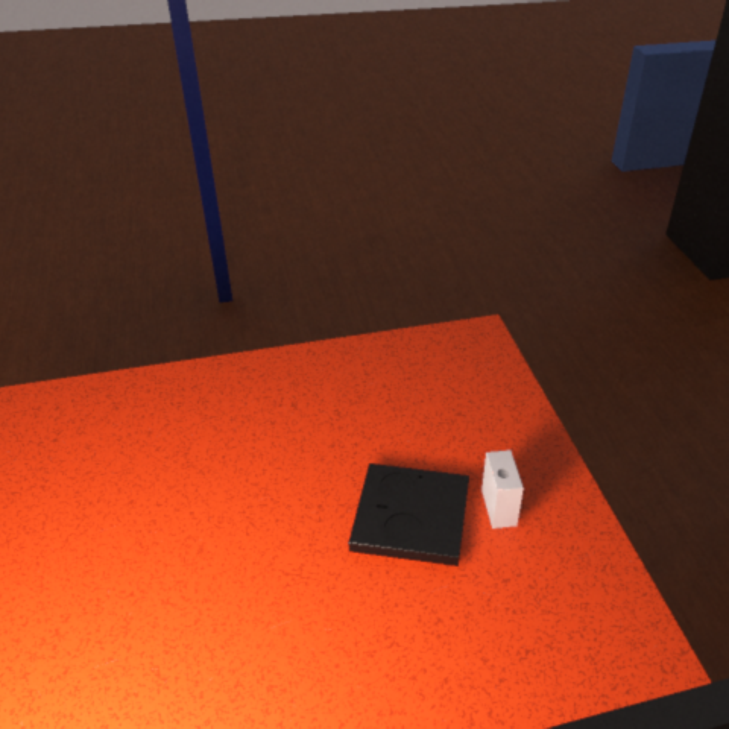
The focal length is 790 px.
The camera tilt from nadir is 50 degrees.
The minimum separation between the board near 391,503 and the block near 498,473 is 2.0 cm.
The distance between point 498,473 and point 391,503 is 15.2 cm.
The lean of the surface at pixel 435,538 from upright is 90 degrees.
